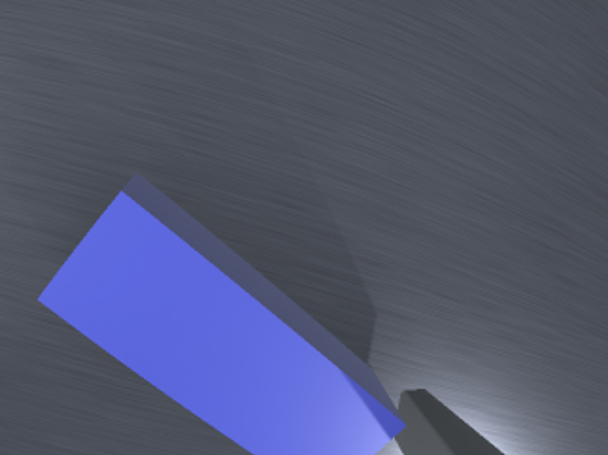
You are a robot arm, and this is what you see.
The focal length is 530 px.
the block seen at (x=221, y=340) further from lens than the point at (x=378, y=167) no
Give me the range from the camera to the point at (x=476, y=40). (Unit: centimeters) 11.5 cm
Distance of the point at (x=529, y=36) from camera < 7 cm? no
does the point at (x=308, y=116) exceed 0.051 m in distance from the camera yes
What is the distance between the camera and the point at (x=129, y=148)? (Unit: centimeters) 10.5 cm
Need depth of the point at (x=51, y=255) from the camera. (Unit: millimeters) 107 mm
